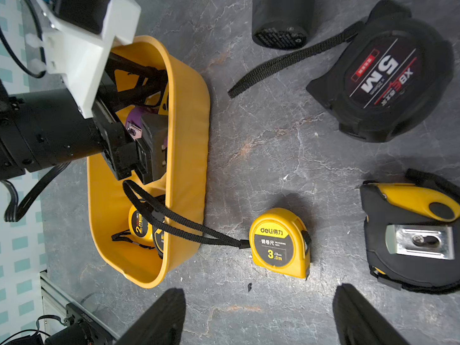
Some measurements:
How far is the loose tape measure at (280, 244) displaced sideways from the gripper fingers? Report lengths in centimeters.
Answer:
right 1.8
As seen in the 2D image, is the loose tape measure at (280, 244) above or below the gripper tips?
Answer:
above
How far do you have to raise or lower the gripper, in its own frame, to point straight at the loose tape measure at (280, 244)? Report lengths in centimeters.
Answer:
down 4.2
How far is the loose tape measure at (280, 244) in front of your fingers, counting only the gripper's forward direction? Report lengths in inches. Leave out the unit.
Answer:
3.4
